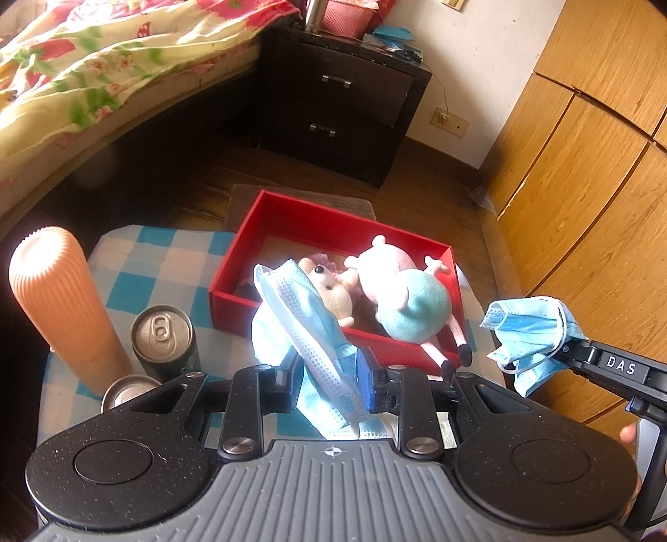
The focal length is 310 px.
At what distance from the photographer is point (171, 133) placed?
588 millimetres

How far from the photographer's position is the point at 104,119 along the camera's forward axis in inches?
13.67

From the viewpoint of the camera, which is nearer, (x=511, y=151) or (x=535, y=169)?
(x=535, y=169)

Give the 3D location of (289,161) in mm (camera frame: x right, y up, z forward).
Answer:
(-157, 446, 1083)

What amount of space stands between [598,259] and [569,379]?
0.900 feet

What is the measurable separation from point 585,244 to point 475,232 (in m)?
0.594

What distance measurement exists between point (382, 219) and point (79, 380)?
93.7cm

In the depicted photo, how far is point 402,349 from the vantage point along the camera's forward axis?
1.017ft

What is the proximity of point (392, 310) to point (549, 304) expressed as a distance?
16.1cm

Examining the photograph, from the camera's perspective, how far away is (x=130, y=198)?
21.54 inches

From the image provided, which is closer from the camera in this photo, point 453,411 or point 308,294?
point 453,411

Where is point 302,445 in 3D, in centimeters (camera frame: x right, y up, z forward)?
(-0.7, -3.6, 6.2)

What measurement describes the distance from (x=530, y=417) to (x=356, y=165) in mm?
1102

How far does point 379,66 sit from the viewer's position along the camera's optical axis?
782mm

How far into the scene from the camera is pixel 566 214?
65.3 cm

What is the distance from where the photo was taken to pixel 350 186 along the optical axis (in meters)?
1.077

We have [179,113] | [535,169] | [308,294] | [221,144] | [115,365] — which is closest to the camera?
[308,294]

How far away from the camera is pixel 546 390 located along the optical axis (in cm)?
56.6

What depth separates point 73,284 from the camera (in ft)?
0.458

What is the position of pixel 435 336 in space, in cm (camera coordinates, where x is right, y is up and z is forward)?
(10.9, -5.7, 31.6)

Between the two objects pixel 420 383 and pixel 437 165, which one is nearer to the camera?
pixel 420 383

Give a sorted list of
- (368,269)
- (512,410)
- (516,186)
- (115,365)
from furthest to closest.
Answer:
(516,186), (368,269), (115,365), (512,410)

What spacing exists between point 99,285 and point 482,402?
1.346 feet
